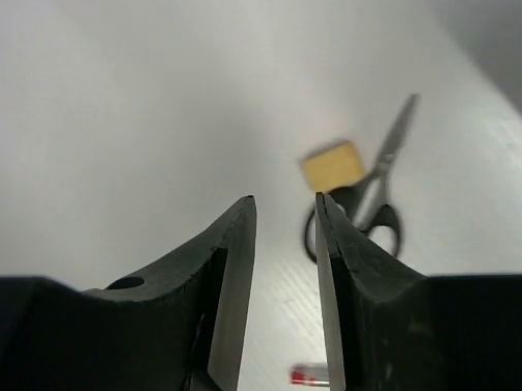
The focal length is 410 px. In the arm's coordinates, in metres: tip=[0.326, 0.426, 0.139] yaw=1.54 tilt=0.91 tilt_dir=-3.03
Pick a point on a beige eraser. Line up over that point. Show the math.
Beige eraser: at (333, 167)
Going straight down, the gripper lands at: (323, 184)
Error right in the picture ≈ 0.006 m
Error up in the picture ≈ 0.010 m
Picture right, in the arm's axes = (cos(yaw), sin(yaw)) = (cos(1.54), sin(1.54)) = (0.031, 1.000)
Picture up, in the arm's axes = (-sin(yaw), cos(yaw)) = (-1.000, 0.031)
Move = error right · picture right + error up · picture up = 0.006 · (0.031, 1.000) + 0.010 · (-1.000, 0.031) = (-0.010, 0.006) m
Goal = tip + move = (0.326, 0.426) + (-0.010, 0.006) = (0.316, 0.432) m
Length of the move = √((-0.010)² + 0.006²) = 0.012 m
Lined up before moving (within 0.02 m)? 0.012 < 0.02, so yes
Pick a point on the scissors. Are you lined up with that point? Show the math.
Scissors: at (379, 214)
Going straight down, the gripper lands at: (323, 184)
Error right in the picture ≈ 0.034 m
Error up in the picture ≈ -0.018 m
Picture right, in the arm's axes = (cos(yaw), sin(yaw)) = (cos(1.54), sin(1.54)) = (0.031, 1.000)
Picture up, in the arm's axes = (-sin(yaw), cos(yaw)) = (-1.000, 0.031)
Move = error right · picture right + error up · picture up = 0.034 · (0.031, 1.000) + (-0.018) · (-1.000, 0.031) = (0.019, 0.033) m
Goal = tip + move = (0.326, 0.426) + (0.019, 0.033) = (0.345, 0.459) m
Length of the move = √(0.019² + 0.033²) = 0.038 m
Lined up (within 0.02 m)? 0.038 ≥ 0.02, so no
